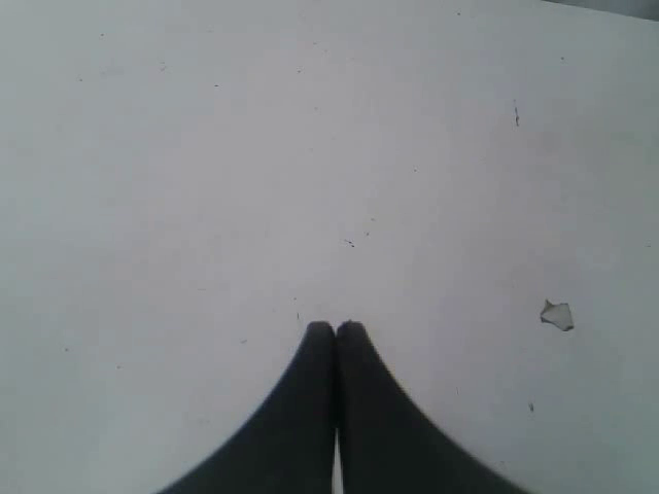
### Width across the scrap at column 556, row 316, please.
0.02 metres

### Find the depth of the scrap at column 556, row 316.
0.32 metres

